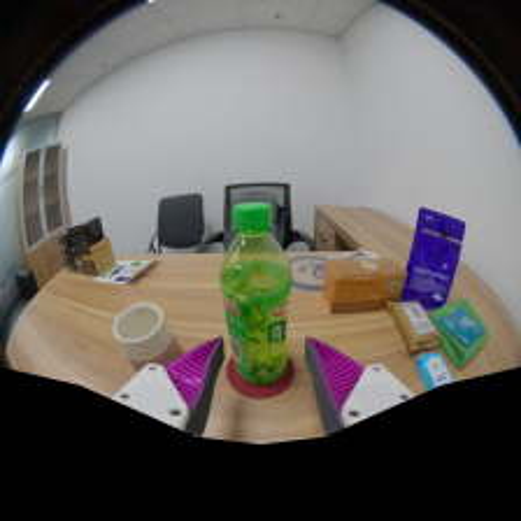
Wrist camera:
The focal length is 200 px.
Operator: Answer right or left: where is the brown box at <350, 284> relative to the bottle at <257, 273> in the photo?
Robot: right
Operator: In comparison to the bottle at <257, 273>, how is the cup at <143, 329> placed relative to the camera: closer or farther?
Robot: farther
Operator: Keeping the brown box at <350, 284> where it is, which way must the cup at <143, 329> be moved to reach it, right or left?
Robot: right
